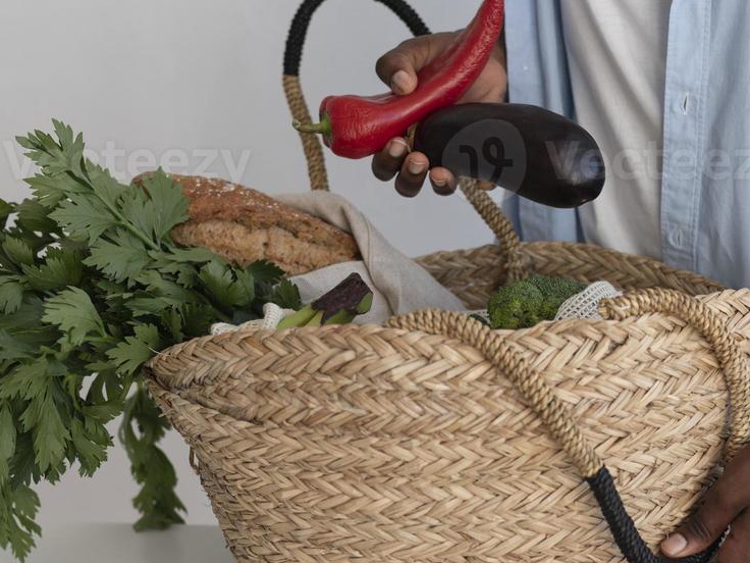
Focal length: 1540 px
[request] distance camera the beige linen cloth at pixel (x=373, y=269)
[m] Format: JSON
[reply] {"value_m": 1.213}
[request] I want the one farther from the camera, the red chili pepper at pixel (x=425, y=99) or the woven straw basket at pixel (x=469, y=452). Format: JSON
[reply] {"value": "red chili pepper"}
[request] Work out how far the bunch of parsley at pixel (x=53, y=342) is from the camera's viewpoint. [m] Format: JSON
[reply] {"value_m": 1.087}
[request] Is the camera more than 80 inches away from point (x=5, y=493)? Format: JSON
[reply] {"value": false}
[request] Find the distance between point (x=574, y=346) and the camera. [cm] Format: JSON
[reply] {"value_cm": 97.2}
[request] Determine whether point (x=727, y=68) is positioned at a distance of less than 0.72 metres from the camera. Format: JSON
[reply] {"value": false}
